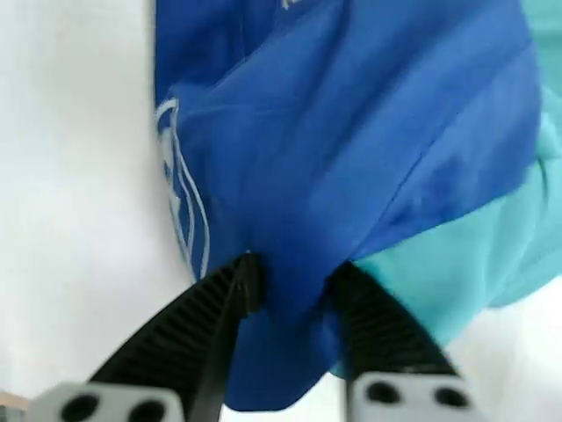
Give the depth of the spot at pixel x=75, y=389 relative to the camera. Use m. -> approx. 0.075 m
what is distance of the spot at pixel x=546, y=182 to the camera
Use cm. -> approx. 15.7 cm
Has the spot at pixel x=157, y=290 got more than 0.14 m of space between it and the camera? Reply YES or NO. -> YES
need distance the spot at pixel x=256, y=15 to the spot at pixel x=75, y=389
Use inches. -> approx. 7.0 in
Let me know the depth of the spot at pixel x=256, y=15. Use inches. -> approx. 7.7 in
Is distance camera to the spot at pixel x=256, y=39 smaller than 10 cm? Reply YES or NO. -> NO
